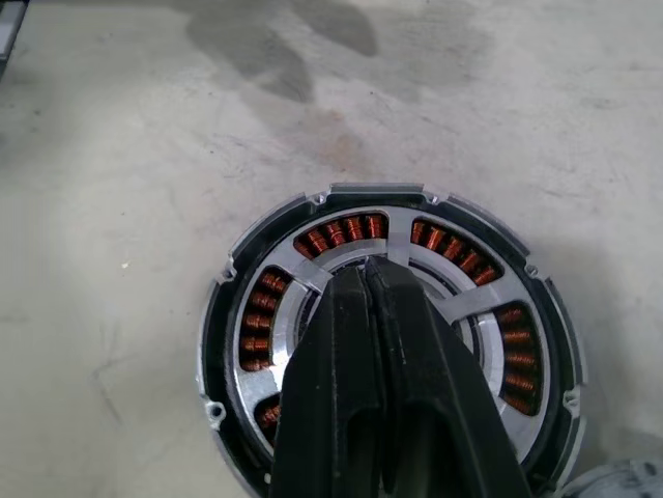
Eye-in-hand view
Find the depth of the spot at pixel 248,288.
10.9 cm.

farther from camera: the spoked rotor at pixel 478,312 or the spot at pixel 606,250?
The spot at pixel 606,250.

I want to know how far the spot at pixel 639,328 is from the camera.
13.3 cm.

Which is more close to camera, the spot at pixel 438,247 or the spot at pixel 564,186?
The spot at pixel 438,247.

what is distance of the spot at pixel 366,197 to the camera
12.3 cm.

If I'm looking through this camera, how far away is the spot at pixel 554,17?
21.0 cm.

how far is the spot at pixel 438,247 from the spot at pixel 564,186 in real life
8.1 cm.

